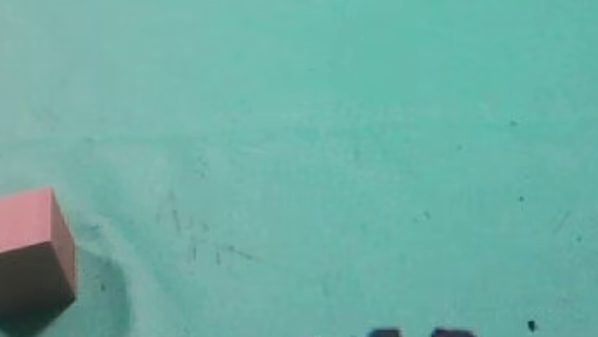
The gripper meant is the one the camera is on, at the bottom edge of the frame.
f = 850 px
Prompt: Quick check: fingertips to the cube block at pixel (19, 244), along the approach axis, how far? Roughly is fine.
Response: 17 cm

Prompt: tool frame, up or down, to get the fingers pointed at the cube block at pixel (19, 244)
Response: down

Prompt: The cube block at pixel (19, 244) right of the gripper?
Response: no

